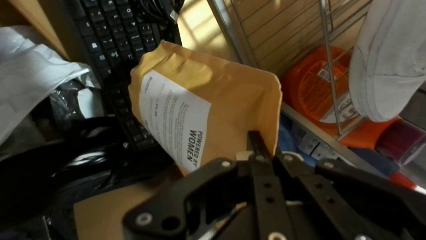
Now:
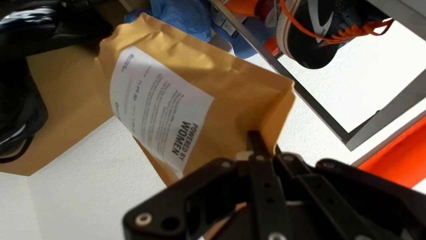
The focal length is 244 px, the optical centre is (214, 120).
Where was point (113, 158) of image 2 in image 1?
out of view
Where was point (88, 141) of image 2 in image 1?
out of view
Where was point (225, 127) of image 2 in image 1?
moved
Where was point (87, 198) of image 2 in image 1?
out of view
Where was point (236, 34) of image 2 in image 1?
hidden
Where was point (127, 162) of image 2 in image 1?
out of view
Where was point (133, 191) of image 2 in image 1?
out of view
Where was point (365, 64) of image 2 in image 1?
out of view
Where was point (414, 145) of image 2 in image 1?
out of view
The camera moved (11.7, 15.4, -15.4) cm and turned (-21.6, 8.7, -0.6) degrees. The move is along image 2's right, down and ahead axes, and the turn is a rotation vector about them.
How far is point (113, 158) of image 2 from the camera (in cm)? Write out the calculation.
Match in image 1: out of view, so can't triangulate
Estimated depth: about 91.4 cm
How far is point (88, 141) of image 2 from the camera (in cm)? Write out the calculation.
Match in image 1: out of view, so can't triangulate
Estimated depth: about 92.7 cm
